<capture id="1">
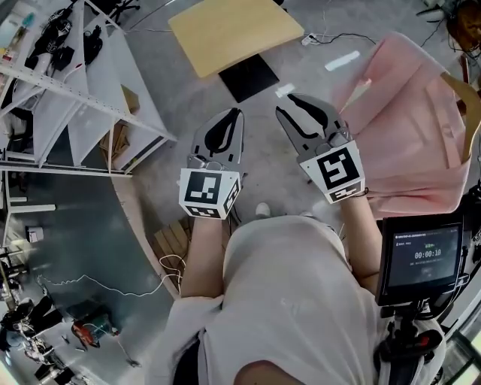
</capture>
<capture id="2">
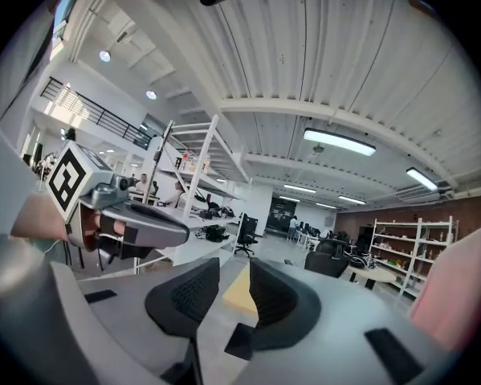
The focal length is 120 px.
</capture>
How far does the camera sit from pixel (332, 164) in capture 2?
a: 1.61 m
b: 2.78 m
b: 2.78 m
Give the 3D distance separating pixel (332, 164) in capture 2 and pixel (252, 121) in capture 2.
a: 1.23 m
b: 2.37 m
b: 2.37 m
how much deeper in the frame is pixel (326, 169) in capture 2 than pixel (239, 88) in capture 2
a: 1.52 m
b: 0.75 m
a: 1.52 m
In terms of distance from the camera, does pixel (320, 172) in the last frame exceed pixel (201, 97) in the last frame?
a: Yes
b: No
a: Yes
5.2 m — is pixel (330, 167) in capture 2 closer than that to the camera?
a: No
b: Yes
b: Yes
